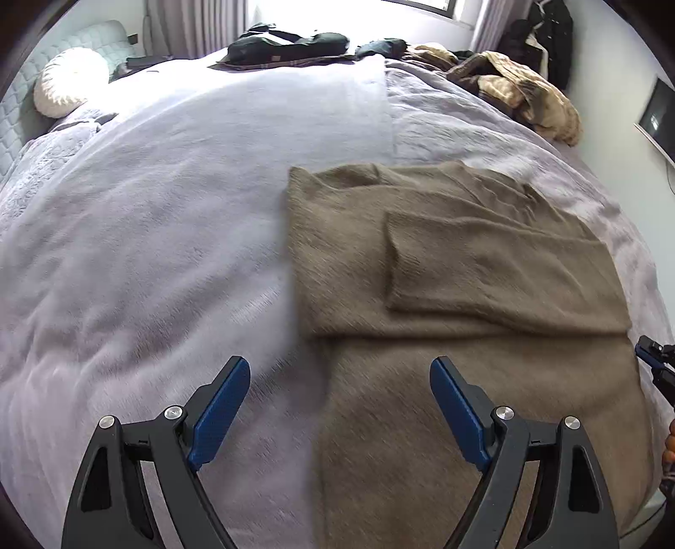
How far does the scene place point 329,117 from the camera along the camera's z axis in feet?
0.999

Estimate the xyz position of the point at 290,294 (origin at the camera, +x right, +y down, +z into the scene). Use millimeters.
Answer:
(-31, 4, 164)

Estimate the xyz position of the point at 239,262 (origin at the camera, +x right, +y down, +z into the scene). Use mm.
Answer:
(-71, -18, 174)

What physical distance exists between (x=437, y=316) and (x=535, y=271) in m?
0.131

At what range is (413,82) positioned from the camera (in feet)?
1.514

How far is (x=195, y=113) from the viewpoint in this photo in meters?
0.263

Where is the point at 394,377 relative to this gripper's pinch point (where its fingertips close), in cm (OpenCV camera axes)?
(3.0, 1.4, 0.3)

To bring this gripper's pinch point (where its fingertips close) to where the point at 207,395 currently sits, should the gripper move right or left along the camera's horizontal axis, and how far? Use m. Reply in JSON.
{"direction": "left", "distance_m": 0.048}

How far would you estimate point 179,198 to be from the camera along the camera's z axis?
0.191 metres

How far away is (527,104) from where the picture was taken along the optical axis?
1.353 ft

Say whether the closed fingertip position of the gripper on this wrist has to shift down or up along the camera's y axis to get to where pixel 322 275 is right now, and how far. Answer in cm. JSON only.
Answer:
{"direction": "up", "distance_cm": 4.2}

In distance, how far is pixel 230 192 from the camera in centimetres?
20.7

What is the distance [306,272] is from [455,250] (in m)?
0.111

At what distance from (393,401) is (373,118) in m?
0.363

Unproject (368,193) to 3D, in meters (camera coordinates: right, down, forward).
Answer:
(0.025, -0.082, 0.214)

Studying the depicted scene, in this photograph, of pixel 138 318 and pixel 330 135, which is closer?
pixel 138 318

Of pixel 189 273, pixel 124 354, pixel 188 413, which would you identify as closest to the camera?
pixel 188 413

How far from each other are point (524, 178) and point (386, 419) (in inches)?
14.74

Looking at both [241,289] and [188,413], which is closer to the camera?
[188,413]

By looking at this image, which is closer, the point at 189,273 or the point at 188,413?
the point at 188,413

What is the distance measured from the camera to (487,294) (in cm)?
16.6

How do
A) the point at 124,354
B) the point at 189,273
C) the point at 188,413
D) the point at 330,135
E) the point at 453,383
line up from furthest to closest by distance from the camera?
the point at 330,135 > the point at 189,273 > the point at 124,354 > the point at 453,383 > the point at 188,413

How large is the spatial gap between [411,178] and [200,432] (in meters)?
0.264

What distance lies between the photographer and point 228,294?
0.159 metres

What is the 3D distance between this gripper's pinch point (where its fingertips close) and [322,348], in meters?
0.020

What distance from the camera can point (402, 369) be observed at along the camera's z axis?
137mm

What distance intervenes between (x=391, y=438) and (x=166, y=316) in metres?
0.154
